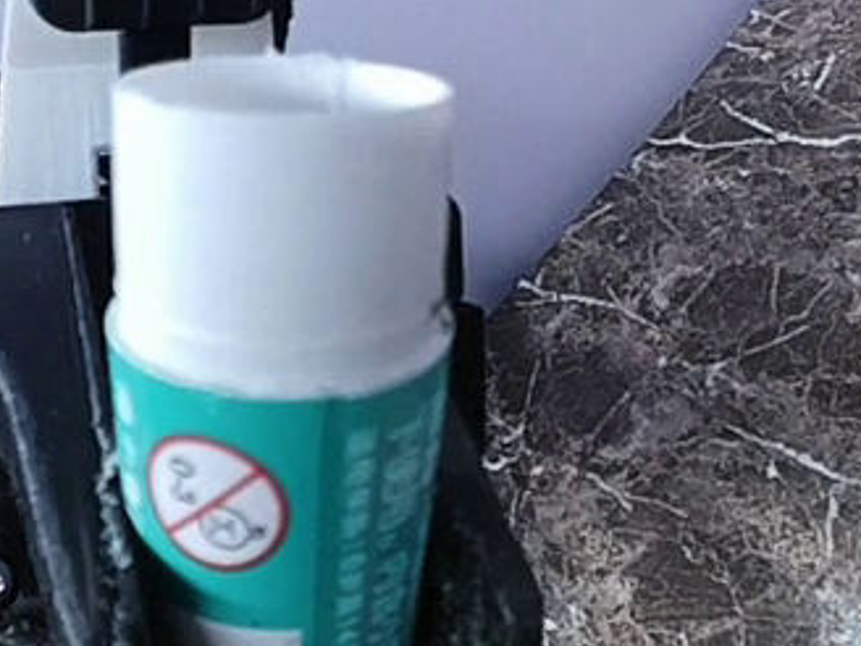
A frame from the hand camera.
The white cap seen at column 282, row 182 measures 2.1 centimeters across.
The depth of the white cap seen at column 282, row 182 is 5.0 centimeters.
